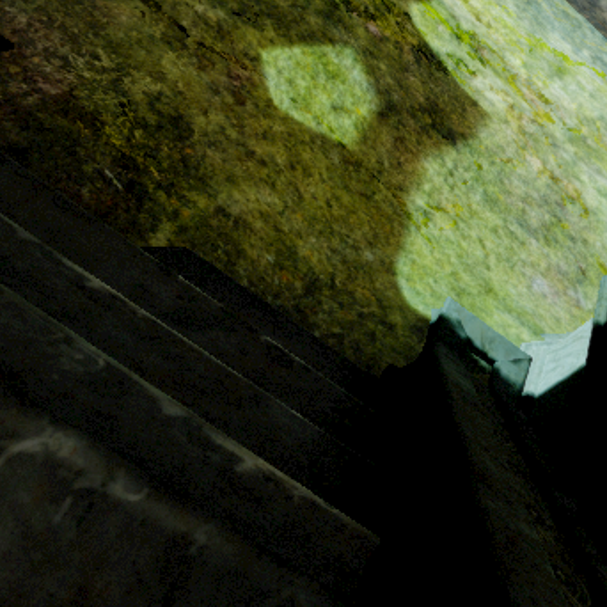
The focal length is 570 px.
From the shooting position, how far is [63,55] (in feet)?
7.61

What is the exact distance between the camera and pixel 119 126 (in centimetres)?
228

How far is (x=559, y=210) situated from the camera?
3.88 metres

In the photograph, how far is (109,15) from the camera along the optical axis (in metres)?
2.57

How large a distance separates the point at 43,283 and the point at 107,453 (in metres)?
0.62

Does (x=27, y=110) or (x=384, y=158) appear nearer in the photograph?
(x=27, y=110)

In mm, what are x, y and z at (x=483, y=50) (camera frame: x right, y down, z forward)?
(1572, -2127, 4966)

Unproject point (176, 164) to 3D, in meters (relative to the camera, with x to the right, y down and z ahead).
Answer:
(-0.47, -0.52, 2.35)

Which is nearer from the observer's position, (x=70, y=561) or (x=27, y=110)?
(x=70, y=561)

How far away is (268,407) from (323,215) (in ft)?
4.90

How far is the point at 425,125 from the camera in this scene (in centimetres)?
364

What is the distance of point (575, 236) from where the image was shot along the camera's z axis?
3758mm

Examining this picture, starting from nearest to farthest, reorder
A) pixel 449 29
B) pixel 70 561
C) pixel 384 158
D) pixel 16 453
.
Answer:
1. pixel 70 561
2. pixel 16 453
3. pixel 384 158
4. pixel 449 29

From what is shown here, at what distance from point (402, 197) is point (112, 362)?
234 centimetres

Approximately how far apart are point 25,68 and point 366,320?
59.2 inches

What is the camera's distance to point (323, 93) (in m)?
3.16

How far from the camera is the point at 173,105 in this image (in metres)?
2.49

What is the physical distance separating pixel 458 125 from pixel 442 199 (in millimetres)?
863

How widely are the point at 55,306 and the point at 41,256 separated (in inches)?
5.8

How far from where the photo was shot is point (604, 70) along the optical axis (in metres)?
6.54

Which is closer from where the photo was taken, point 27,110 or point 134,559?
point 134,559

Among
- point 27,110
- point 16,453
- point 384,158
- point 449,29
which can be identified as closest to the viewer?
point 16,453

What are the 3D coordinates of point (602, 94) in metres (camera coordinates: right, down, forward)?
(3.17, -2.16, 5.90)
